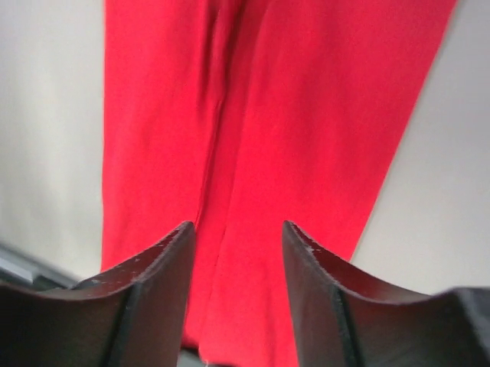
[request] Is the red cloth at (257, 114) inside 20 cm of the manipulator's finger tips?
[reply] Yes.
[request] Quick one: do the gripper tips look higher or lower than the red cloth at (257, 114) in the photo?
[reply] Lower.
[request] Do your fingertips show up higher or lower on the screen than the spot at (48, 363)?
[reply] Higher.
